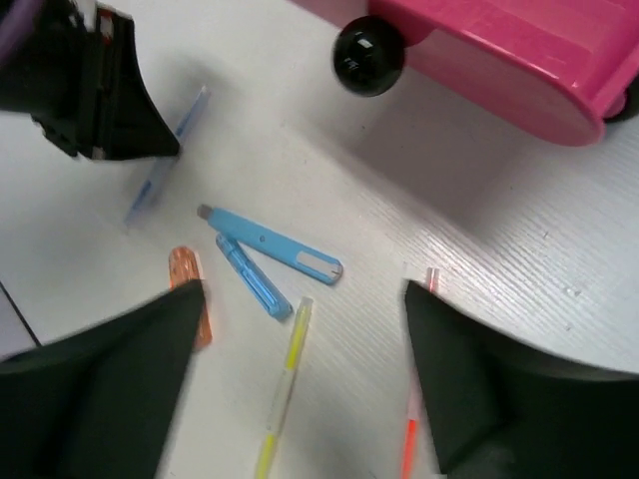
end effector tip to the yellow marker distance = 16.7 centimeters
